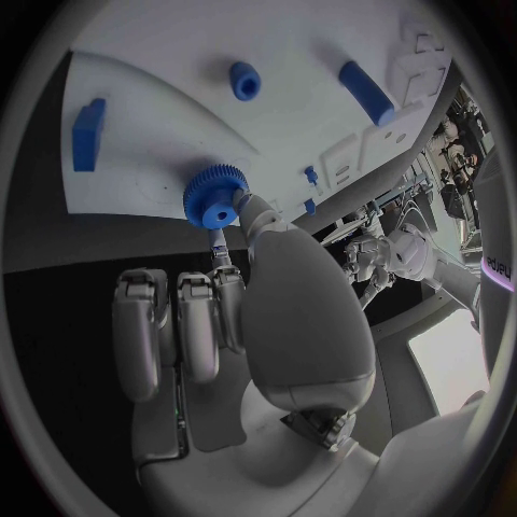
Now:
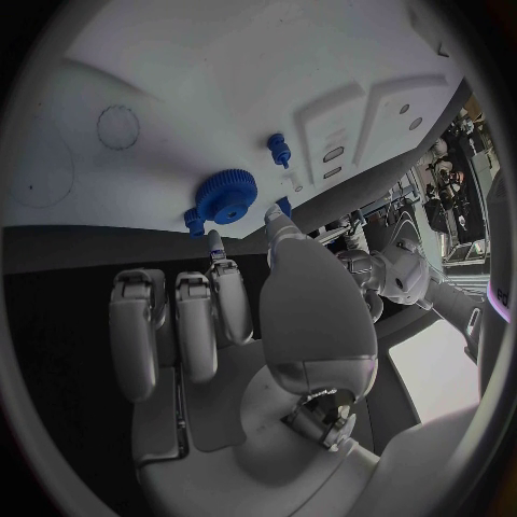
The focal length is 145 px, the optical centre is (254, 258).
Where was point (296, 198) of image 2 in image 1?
[319, 199]
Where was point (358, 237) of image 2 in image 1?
[375, 228]
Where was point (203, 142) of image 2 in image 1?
[273, 174]
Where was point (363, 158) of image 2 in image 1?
[364, 167]
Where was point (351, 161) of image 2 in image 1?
[356, 169]
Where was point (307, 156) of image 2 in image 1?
[326, 174]
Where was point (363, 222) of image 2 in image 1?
[379, 212]
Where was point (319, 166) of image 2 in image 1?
[333, 178]
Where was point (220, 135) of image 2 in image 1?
[282, 170]
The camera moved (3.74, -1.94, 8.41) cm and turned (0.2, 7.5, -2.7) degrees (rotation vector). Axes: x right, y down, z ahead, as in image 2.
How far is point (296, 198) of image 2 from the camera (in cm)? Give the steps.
Same point in image 1: (319, 199)
Lens distortion: too large to triangulate
Depth ≈ 21.3 cm
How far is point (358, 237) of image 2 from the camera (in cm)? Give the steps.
Same point in image 1: (375, 228)
Lens distortion: too large to triangulate
Depth ≈ 128.5 cm
